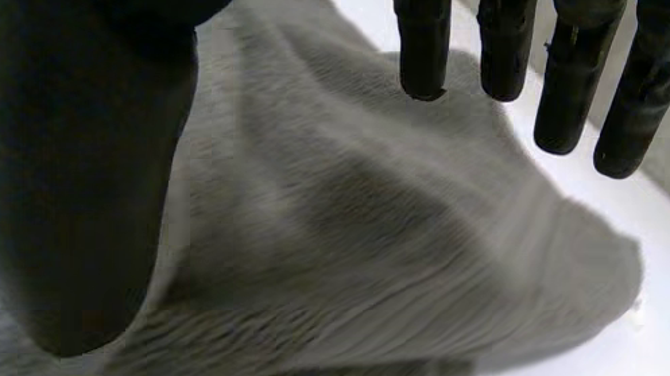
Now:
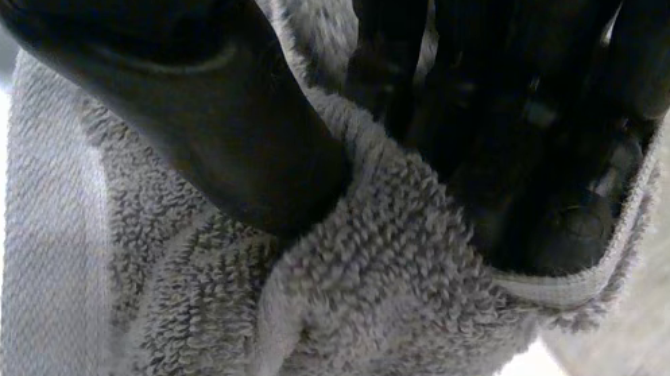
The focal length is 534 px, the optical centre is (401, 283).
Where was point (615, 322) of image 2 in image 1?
out of view
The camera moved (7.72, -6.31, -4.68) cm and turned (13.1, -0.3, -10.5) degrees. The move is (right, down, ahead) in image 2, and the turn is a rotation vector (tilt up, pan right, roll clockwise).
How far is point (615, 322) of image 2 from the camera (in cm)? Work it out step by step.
In image 1: out of view, so can't triangulate
Depth by eye ≈ 64.6 cm
